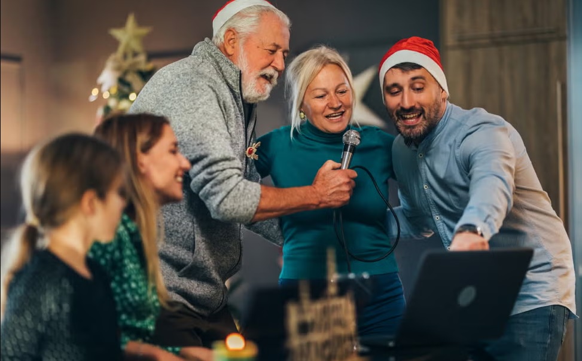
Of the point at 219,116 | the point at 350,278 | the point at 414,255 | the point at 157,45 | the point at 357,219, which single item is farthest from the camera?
the point at 157,45

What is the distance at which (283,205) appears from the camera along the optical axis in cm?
203

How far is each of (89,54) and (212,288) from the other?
387 cm

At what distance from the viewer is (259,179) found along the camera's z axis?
8.17ft

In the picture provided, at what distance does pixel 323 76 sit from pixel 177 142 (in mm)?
686

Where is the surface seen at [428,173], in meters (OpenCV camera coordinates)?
(0.42, -0.02, 2.26)

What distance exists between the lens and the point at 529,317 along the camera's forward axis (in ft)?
6.82

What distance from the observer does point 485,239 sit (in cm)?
167

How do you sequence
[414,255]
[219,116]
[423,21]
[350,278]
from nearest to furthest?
[350,278], [219,116], [414,255], [423,21]

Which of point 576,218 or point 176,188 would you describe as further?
point 576,218

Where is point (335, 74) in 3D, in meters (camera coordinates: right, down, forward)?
(0.15, -0.35, 2.43)

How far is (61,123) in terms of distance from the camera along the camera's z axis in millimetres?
5637

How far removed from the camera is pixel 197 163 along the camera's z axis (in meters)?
1.96

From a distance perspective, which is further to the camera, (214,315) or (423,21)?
(423,21)

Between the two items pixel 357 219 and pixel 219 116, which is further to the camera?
pixel 357 219

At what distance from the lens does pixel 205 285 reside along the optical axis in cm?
209

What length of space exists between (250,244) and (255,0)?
2.78 m

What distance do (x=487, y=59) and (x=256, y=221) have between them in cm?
199

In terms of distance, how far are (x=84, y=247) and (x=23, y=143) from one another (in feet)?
14.2

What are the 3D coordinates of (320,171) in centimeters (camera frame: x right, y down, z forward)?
(9, -3, 220)

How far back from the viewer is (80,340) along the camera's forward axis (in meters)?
1.40

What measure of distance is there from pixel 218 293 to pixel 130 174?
0.59 meters

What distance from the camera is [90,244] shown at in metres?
1.51
